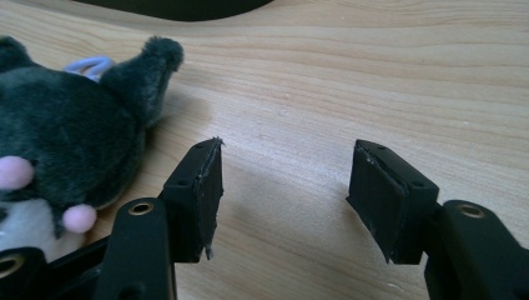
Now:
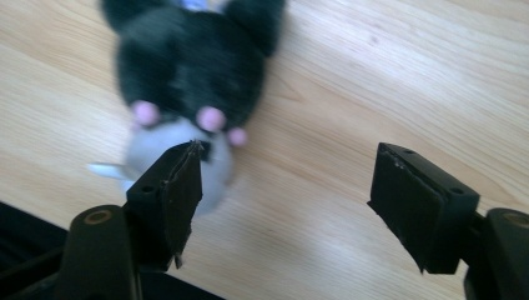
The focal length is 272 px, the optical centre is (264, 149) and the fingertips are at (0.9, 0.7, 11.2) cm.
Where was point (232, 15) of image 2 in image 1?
[104, 82]
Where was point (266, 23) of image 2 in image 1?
[136, 84]
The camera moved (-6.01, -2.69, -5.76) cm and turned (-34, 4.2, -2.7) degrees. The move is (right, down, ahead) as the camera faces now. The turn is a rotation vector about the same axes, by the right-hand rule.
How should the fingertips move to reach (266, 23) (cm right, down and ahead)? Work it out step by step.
Match in image 1: (136, 84)
Lens distortion: small
With the camera's turn undone = (136, 84) rotated by (34, -4.2, 2.7) degrees = (53, -171)
Shift in x = 53 - 266 = -213 px
Pixels from centre = 53 - 264 = -211 px
Depth = (focal length * move right - pixels from centre * move ahead) / shift = (272 * (-6.01) - (-211) * (-5.76)) / (-213) = (-1634.72 - 1215.36) / (-213) = -2850.08 / (-213) = 13.4 cm
Right of the camera = (x - centre x) * depth / focal length = (266 - 264) * 13.4 / 272 = 0.1 cm
Down from the camera = (y - centre y) * depth / focal length = (23 - 149) * 13.4 / 272 = -6.2 cm
Offset = (right, down, depth) - fingertips = (0.1, -6.2, 13.4) - (0.9, 0.7, 11.2) = (-0.8, -6.9, 2.2) cm
Would the fingertips close on that exact spot? no
